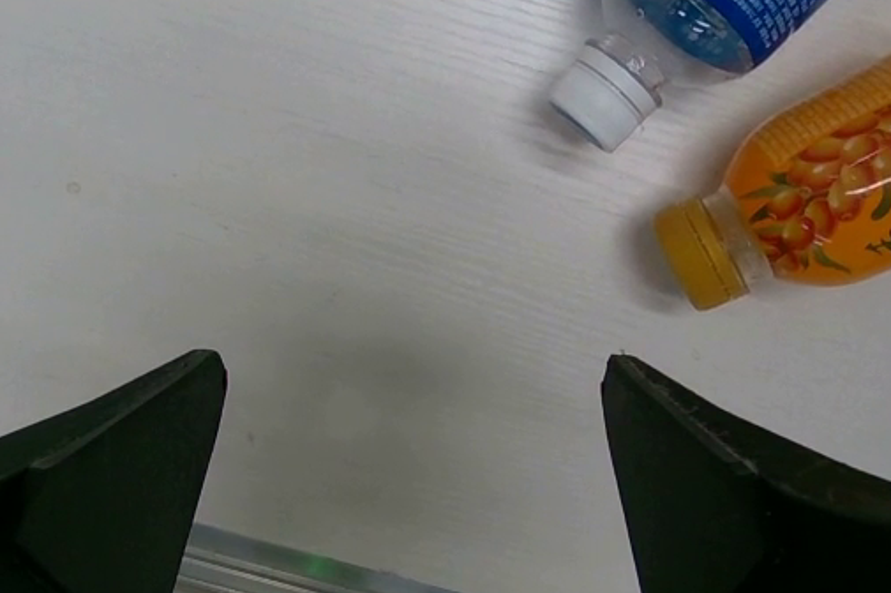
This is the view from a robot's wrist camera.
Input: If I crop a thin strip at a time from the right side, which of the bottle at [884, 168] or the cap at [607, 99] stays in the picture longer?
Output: the cap
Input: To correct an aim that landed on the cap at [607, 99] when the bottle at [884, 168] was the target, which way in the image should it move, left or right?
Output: right
